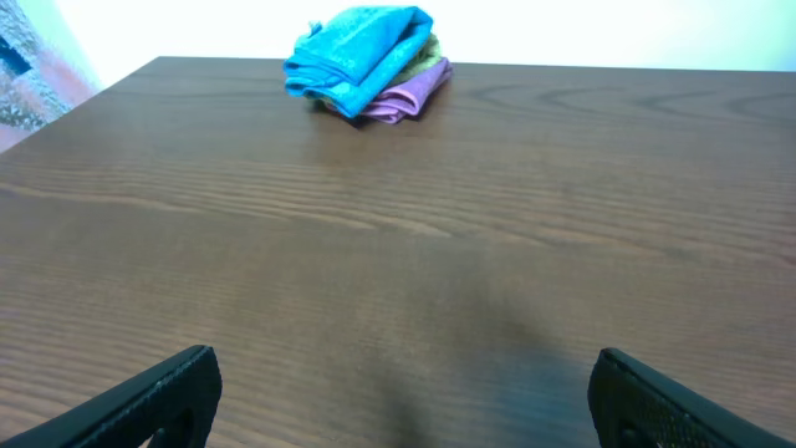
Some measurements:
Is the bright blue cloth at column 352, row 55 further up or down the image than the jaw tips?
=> up
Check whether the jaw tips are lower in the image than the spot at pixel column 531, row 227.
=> yes
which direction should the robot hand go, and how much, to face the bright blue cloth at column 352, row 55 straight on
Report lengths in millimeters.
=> 48 millimetres left / 47 millimetres up
